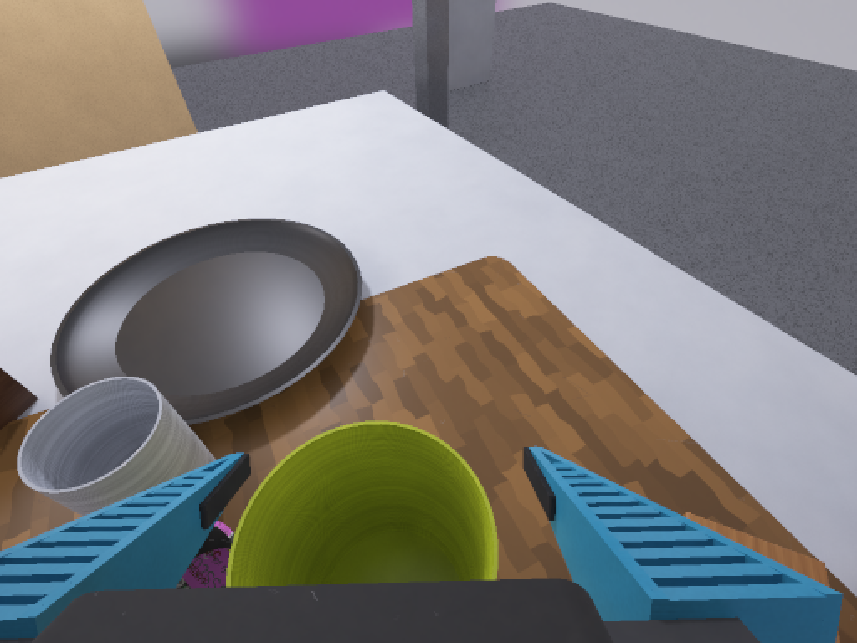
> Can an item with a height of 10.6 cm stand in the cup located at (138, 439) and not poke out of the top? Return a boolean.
false
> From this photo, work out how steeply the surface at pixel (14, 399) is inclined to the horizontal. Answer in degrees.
90°
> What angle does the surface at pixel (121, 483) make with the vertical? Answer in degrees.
0°
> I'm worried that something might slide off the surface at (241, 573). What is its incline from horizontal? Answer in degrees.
89°
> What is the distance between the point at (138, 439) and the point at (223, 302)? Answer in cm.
13.9 cm
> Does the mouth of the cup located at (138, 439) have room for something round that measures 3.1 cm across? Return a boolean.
true
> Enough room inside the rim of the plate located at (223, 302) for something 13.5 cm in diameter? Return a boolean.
true
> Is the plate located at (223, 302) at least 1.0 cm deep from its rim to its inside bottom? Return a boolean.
true
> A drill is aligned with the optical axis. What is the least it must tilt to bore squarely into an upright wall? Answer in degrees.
47°
